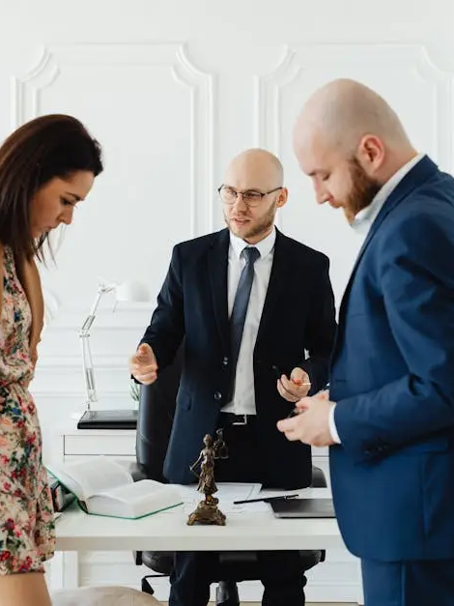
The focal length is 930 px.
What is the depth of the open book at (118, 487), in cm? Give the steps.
Edges: (49, 467), (183, 500)
Real size ≈ 37.4 cm
Apparent size = √((183 − 49)² + (500 − 467)²) = 138 px
Distance from the camera = focal length × real size / apparent size = 930 × 37.4 / 138 = 252.0 cm
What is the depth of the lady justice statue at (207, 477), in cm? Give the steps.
Edges: (207, 434), (206, 525)
Real size ≈ 23.2 cm
Apparent size = √((207 − 206)² + (525 − 434)²) = 91 px
Distance from the camera = focal length × real size / apparent size = 930 × 23.2 / 91 = 237.1 cm
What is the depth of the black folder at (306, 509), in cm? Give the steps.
Edges: (271, 508), (333, 507)
Real size ≈ 16.5 cm
Apparent size = √((333 − 271)² + (508 − 507)²) = 62 px
Distance from the camera = focal length × real size / apparent size = 930 × 16.5 / 62 = 247.5 cm
